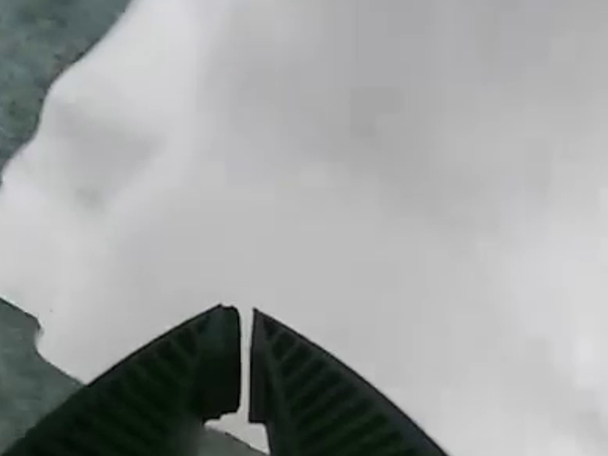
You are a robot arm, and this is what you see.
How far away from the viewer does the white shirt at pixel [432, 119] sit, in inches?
5.7
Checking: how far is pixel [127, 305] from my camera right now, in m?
0.154
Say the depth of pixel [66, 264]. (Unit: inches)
6.0
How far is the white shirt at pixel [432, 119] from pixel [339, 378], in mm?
60
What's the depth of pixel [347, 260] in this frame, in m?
0.154
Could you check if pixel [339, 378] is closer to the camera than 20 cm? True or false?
True
